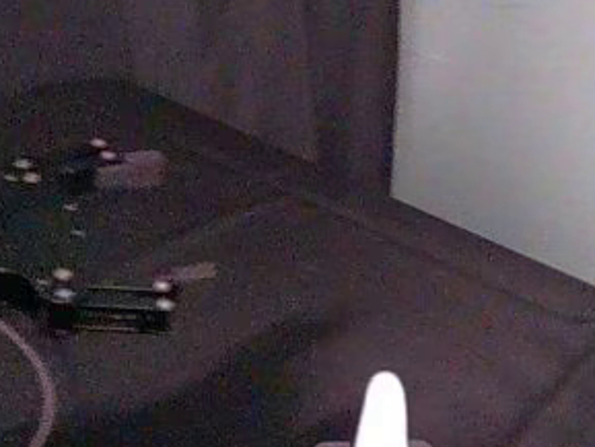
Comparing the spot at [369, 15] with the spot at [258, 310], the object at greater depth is the spot at [369, 15].
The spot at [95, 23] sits 82.6 centimeters from the camera.
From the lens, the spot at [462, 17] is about 86.8 centimeters away.
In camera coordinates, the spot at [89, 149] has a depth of 40.8 centimeters.
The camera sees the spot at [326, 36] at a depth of 90.3 centimeters.
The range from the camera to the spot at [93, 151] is 40.8 centimeters.
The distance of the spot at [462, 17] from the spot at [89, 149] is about 57.2 centimeters.
